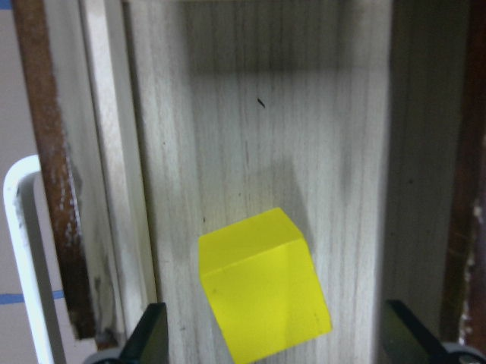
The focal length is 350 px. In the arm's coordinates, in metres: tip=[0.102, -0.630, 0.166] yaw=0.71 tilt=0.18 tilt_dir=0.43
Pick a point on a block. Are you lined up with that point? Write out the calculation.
Block: at (262, 284)
Going straight down, the gripper lands at: (272, 309)
Offset right in the image ≈ -0.005 m
Offset up in the image ≈ 0.014 m
Image right, in the arm's axes = (cos(yaw), sin(yaw)) = (cos(0.71), sin(0.71)) = (0.758, 0.652)
Image up, in the arm's axes = (-sin(yaw), cos(yaw)) = (-0.652, 0.758)
Move = offset right × image right + offset up × image up = -0.005 × (0.758, 0.652) + 0.014 × (-0.652, 0.758) = (-0.013, 0.007) m
Target = tip + move = (0.102, -0.630) + (-0.013, 0.007) = (0.089, -0.623) m
Distance to move = √((-0.013)² + 0.007²) = 0.015 m
Lined up (within 0.02 m)? 0.015 < 0.02, so yes
